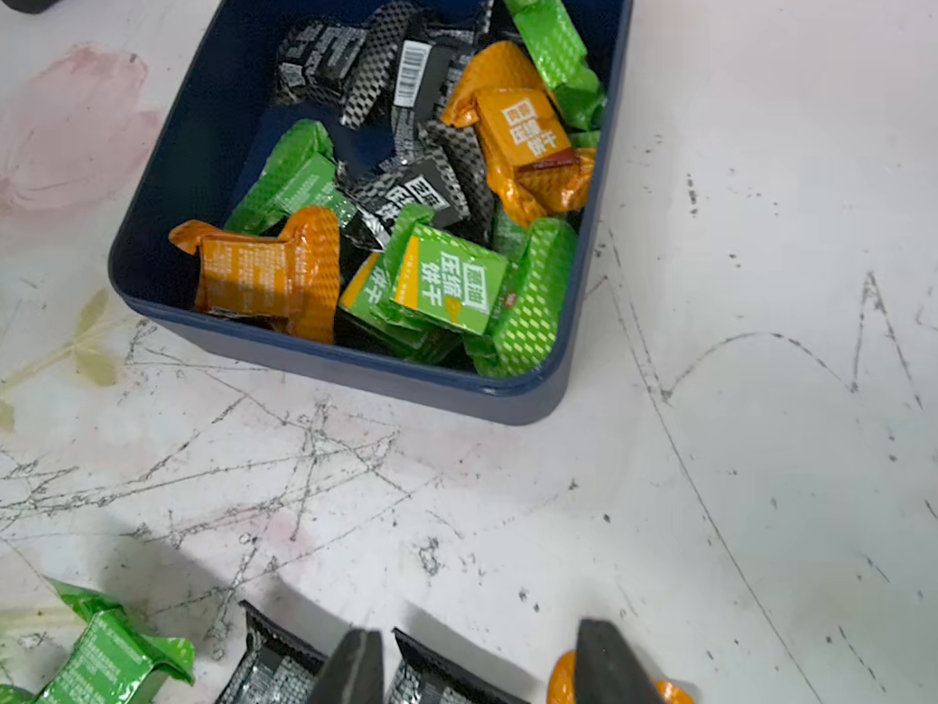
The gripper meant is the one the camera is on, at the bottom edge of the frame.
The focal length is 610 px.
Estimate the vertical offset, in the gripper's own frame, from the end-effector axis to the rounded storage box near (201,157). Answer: The up/down move of the end effector in its own frame that lines it up with the rounded storage box near (201,157) is 2.2 centimetres up.
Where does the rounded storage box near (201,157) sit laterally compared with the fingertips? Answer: The left/right displacement of the rounded storage box near (201,157) relative to the tool tip is 12.7 centimetres left.
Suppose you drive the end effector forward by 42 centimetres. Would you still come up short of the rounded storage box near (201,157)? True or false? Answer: False
